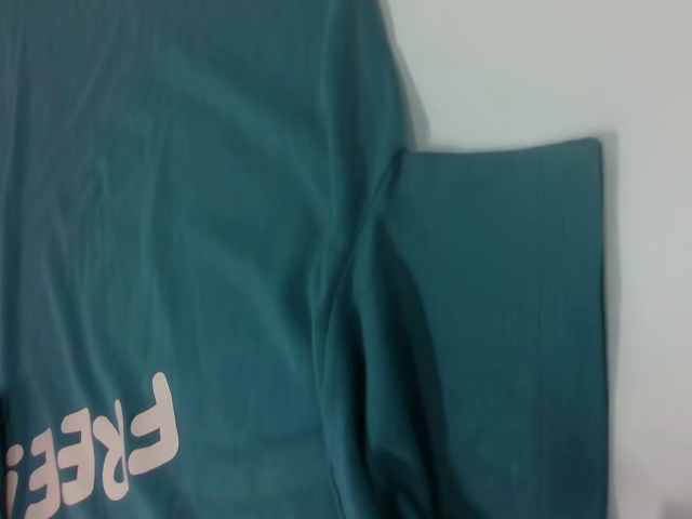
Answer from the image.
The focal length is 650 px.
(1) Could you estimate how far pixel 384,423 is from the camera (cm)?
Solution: 23.7 cm
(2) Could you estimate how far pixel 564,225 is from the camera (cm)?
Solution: 22.6 cm
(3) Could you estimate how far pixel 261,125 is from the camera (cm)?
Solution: 34.1 cm
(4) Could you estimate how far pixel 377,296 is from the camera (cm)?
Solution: 25.4 cm
